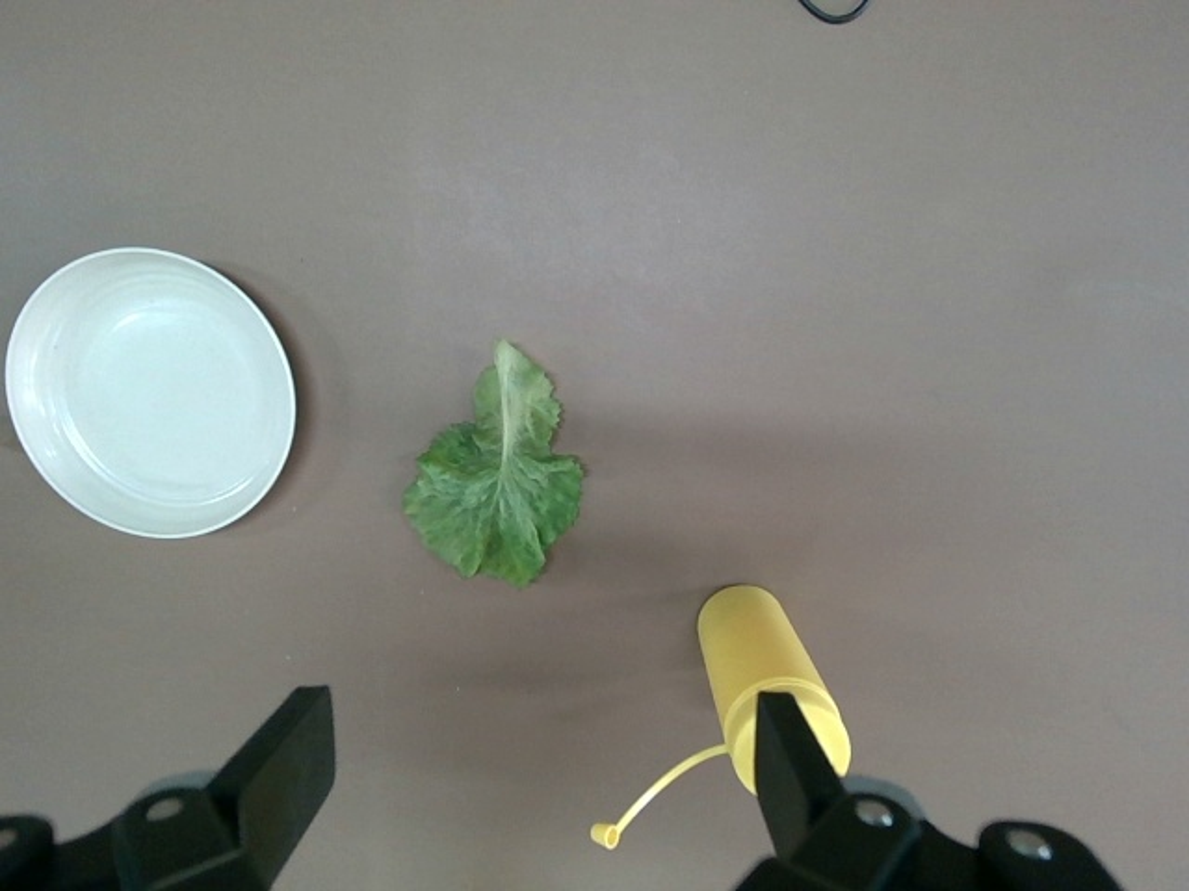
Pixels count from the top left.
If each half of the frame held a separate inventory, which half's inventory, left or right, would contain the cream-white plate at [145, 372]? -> left
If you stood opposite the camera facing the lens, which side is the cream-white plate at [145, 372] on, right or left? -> right
